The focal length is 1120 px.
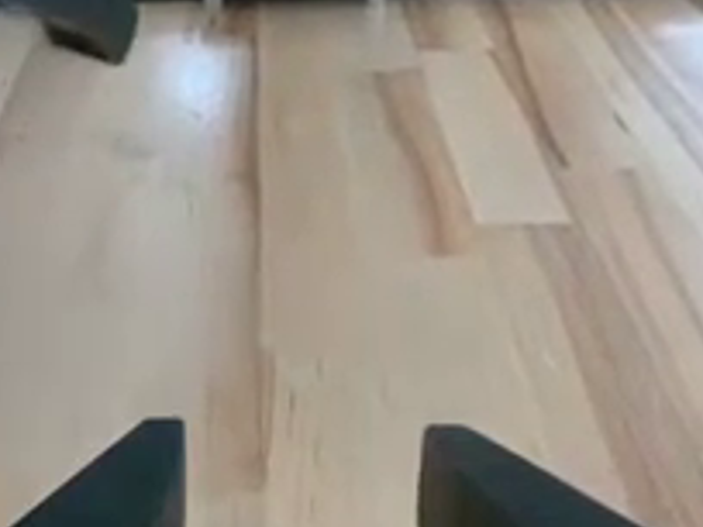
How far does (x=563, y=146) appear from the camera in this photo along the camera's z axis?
0.556 m

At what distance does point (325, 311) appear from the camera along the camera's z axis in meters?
0.432

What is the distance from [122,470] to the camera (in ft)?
0.299

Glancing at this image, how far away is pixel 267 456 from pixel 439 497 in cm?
26.7

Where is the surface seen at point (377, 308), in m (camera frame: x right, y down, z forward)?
(0.008, 0.017, 0.436)

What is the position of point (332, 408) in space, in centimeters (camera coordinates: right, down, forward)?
(-0.8, 4.9, 38.2)

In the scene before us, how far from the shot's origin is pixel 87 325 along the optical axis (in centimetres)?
41.8

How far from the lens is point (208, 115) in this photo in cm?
58.1

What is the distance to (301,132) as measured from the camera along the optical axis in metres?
0.566

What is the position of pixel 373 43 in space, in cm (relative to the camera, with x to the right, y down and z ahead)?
(1.1, -13.0, 66.8)

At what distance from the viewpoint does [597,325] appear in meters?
0.430

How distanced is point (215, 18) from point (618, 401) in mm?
408

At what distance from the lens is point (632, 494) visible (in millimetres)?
355

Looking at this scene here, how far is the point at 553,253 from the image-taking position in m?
0.472

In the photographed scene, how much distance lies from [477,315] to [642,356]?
0.061 m

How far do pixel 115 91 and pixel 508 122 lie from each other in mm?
211

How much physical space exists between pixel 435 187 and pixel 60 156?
18.3 centimetres
